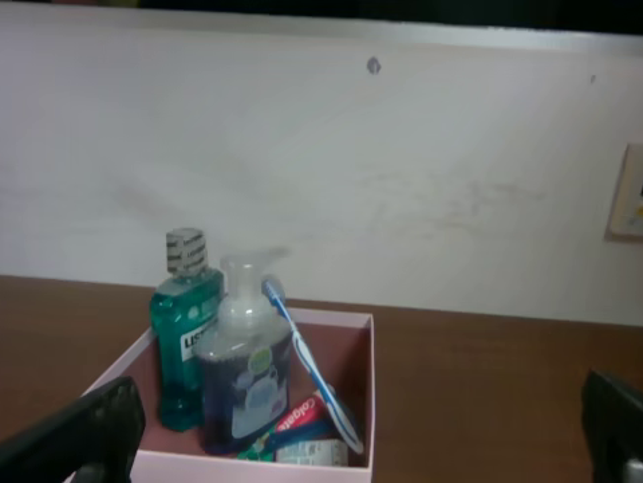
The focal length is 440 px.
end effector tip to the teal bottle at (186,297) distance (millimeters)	286
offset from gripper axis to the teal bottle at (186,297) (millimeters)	left 133, down 115
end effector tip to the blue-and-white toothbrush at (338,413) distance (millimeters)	288
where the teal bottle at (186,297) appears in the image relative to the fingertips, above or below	above
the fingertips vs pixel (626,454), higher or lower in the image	higher
